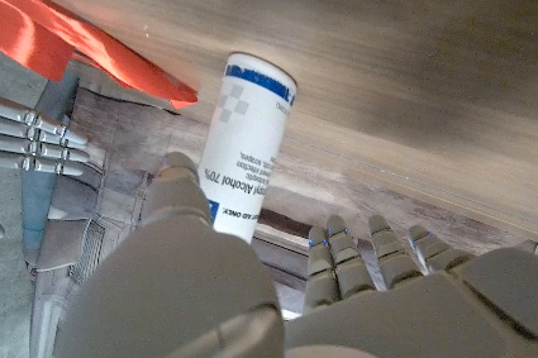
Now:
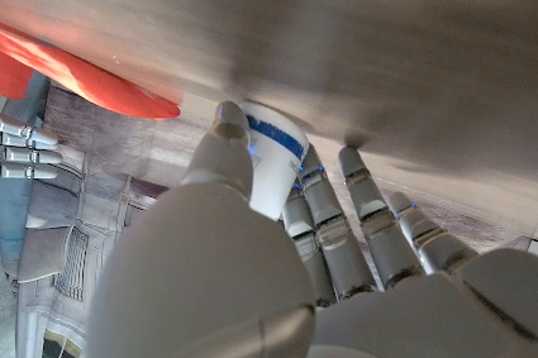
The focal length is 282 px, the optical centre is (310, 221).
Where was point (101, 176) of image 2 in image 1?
[121, 172]
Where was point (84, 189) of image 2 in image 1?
[103, 184]
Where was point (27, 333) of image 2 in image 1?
[41, 321]
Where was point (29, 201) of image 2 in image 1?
[52, 194]
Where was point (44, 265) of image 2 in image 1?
[62, 255]
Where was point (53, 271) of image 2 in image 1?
[70, 262]
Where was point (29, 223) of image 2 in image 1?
[51, 214]
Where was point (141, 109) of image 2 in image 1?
[163, 91]
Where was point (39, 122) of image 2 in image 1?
[67, 119]
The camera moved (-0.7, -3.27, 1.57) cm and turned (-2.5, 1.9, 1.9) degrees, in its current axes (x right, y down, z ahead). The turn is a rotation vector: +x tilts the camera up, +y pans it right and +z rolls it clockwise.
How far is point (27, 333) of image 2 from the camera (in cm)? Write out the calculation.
In image 1: (41, 321)
Lens distortion: small, but non-square pixels can throw off triangulation
Depth by eye ≈ 86.0 cm
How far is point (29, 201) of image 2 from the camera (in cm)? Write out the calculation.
In image 1: (52, 194)
Lens distortion: small
Corrected for the turn = (52, 194) rotated by (2.5, -1.9, -1.9) degrees = (32, 190)
Shift in y = 190 - 201 = -11 px
Pixels from centre = 190 - 221 = -31 px
Depth = (focal length · move down - pixels from centre · move ahead) / shift = (282 · (-3.27) - (-31) · 1.57) / (-11) = (-922.14 - (-48.67)) / (-11) = -873.47 / (-11) = 79.4 cm
